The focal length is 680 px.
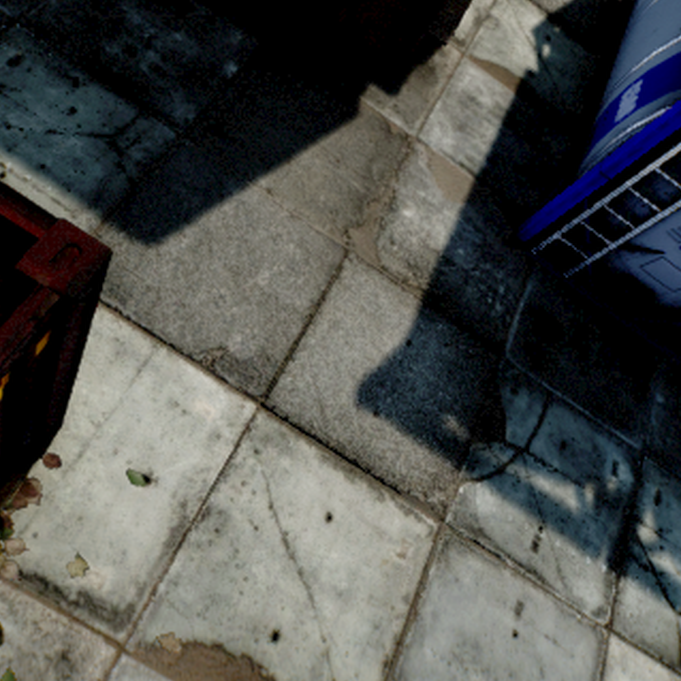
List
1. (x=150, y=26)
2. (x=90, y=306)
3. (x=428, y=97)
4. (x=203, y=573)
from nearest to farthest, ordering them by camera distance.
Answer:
(x=90, y=306) < (x=203, y=573) < (x=150, y=26) < (x=428, y=97)

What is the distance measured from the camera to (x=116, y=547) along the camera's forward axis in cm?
521

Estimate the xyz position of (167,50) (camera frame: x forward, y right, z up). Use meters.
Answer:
(7.00, -1.83, 3.08)

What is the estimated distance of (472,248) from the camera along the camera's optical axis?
25.6 feet

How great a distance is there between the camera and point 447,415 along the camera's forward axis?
22.5 ft

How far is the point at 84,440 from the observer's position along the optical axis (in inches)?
211

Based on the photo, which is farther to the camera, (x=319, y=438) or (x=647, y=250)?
(x=647, y=250)

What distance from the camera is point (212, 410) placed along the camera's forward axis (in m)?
5.87

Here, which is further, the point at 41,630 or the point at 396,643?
the point at 396,643

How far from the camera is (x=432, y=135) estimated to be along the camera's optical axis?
818 centimetres

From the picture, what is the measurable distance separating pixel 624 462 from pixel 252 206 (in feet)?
15.9

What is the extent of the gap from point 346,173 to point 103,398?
356 centimetres

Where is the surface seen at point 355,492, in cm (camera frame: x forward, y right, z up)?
(616, 13, -132)

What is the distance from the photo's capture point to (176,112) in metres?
6.77

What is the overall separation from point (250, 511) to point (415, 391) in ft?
6.64

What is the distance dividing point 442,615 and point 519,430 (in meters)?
2.04

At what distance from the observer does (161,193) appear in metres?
6.39

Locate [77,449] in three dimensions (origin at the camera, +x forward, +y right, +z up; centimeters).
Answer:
(533, -202, -82)

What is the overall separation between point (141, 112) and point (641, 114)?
5.04 m

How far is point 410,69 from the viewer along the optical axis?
27.7 ft

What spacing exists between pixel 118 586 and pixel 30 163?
3639 mm

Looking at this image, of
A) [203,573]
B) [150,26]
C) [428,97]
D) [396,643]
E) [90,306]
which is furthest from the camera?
[428,97]
